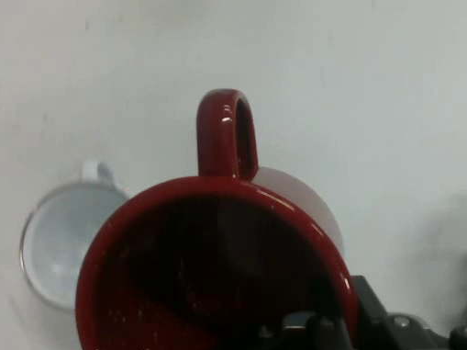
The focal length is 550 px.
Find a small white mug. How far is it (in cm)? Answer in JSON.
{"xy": [59, 243], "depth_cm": 39.5}
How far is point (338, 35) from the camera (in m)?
0.432
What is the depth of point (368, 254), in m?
0.398
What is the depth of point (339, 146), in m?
0.416
